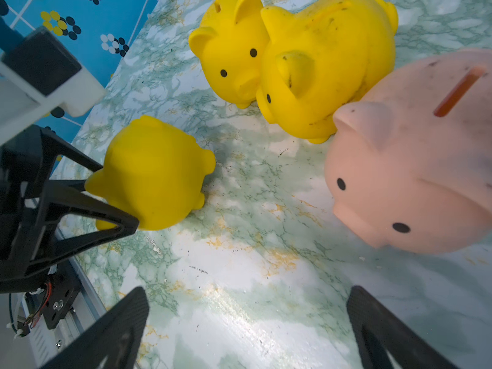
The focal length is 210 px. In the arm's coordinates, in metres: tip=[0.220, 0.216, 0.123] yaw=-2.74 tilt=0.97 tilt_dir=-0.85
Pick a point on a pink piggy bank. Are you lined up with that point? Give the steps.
Pink piggy bank: pixel (426, 162)
Spot straight below the gripper: (294, 291)
Error right in the image ≈ 0.087 m
Error up in the image ≈ 0.053 m
Image right, in the arm's axes = (cos(yaw), sin(yaw)) = (cos(-2.74), sin(-2.74)) = (-0.920, -0.391)
Image up, in the arm's axes = (-sin(yaw), cos(yaw)) = (0.391, -0.920)
Move = error right * image right + error up * image up = 0.087 * (-0.920, -0.391) + 0.053 * (0.391, -0.920) = (-0.059, -0.083) m
Target = tip + move = (0.220, 0.216) + (-0.059, -0.083) = (0.161, 0.133) m
Length of the move = sqrt((-0.059)^2 + (-0.083)^2) = 0.102 m
Lined up (within 0.02 m)? 0.102 >= 0.02, so no
